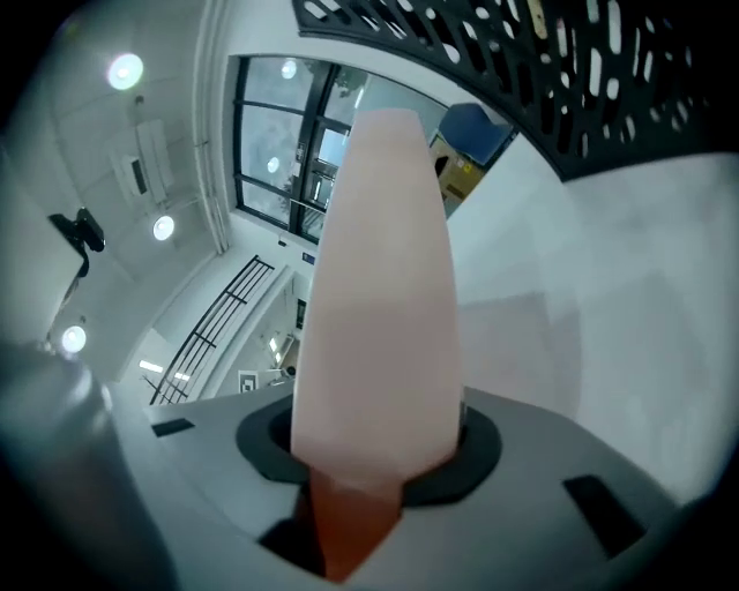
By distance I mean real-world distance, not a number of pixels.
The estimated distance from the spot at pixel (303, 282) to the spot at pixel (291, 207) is 7.1ft.
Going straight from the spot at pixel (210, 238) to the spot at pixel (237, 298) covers 7.1ft.
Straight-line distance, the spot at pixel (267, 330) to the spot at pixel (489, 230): 18.0ft.
